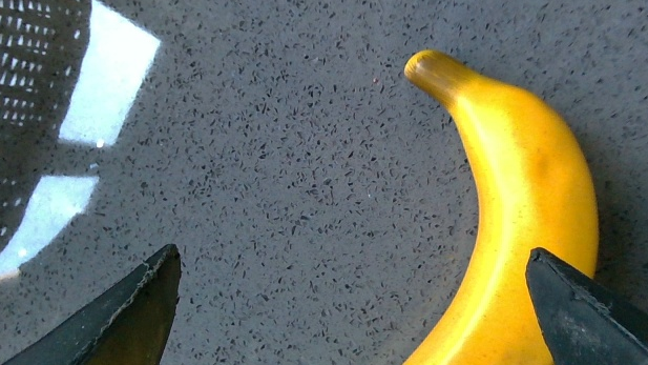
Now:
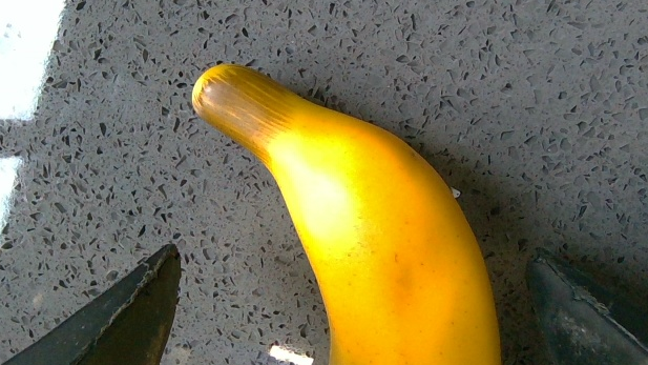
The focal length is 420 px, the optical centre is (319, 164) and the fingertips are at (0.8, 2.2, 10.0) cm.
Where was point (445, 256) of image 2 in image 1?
[566, 153]
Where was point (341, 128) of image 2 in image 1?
[501, 86]
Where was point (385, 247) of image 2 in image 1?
[531, 144]
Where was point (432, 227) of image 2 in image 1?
[559, 136]
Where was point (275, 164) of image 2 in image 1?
[461, 103]
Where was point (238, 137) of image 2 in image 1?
[437, 90]
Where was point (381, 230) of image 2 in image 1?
[529, 135]
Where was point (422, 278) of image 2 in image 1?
[553, 162]
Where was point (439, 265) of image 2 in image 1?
[563, 158]
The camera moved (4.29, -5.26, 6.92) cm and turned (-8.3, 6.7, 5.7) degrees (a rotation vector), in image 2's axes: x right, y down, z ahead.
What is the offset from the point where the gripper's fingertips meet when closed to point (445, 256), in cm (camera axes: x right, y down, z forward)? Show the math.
In image 1: (566, 153)
Lens distortion: small
Corrected for the turn = (566, 153) rotated by (8.3, -6.7, -5.7) degrees = (502, 73)
Shift in y = 73 - 256 = -183 px
Pixels from centre = 73 - 164 = -91 px
Depth = (focal length × move down - pixels from centre × move ahead) / shift = (420 × (-5.26) - (-91) × 6.92) / (-183) = (-2209.2 - (-629.72)) / (-183) = -1579.48 / (-183) = 8.6 cm
Right of the camera = (x - centre x) × depth / focal length = (445 - 319) × 8.6 / 420 = 2.6 cm
Down from the camera = (y - centre y) × depth / focal length = (256 - 164) × 8.6 / 420 = 1.9 cm
Offset = (right, down, depth) - fingertips = (2.6, 1.9, 8.6) - (0.8, 2.2, 10.0) = (1.8, -0.3, -1.4) cm
Between the fingers? maybe
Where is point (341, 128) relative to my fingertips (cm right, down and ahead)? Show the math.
In image 1: (501, 86)
Lens distortion: small
Corrected for the turn = (501, 86) rotated by (8.3, -6.7, -5.7) degrees = (440, 10)
Shift in y = 10 - 128 = -118 px
Pixels from centre = 10 - 164 = -154 px
Depth = (focal length × move down - pixels from centre × move ahead) / shift = (420 × (-5.26) - (-154) × 6.92) / (-118) = (-2209.2 - (-1065.68)) / (-118) = -1143.52 / (-118) = 9.7 cm
Right of the camera = (x - centre x) × depth / focal length = (341 - 319) × 9.7 / 420 = 0.5 cm
Down from the camera = (y - centre y) × depth / focal length = (128 - 164) × 9.7 / 420 = -0.8 cm
Offset = (right, down, depth) - fingertips = (0.5, -0.8, 9.7) - (0.8, 2.2, 10.0) = (-0.3, -3.0, -0.3) cm
Between the fingers? no
